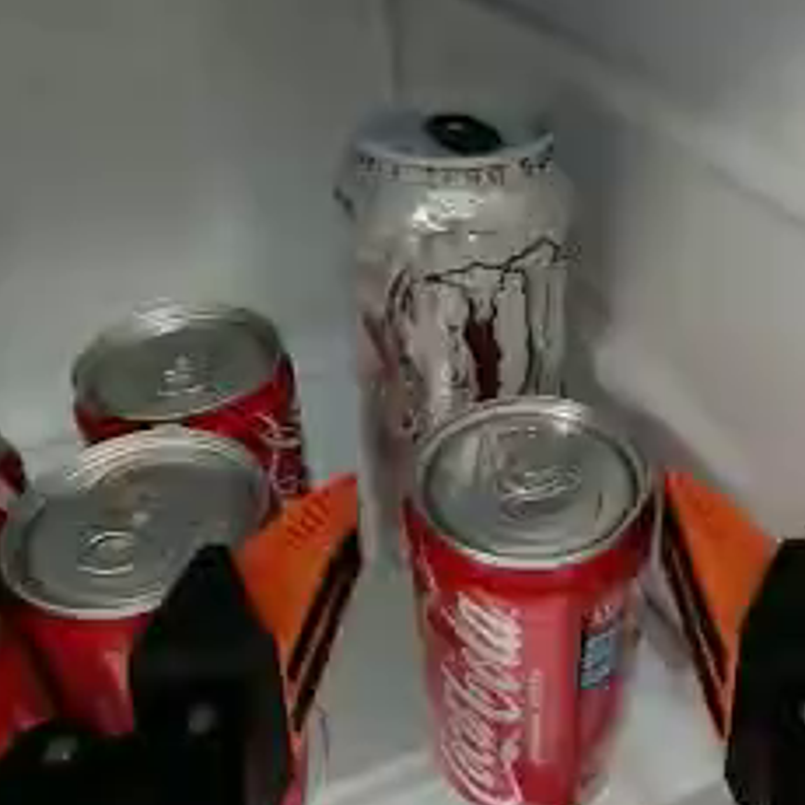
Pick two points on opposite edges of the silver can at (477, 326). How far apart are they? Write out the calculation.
Actual size ≈ 5.7 cm
Edge pixels: (359, 336), (565, 319)
Apparent size = sqrt((565 - 359)^2 + (336 - 319)^2) = 207 px
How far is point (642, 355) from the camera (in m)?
0.24
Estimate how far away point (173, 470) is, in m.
0.18
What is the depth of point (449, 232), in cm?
20.8
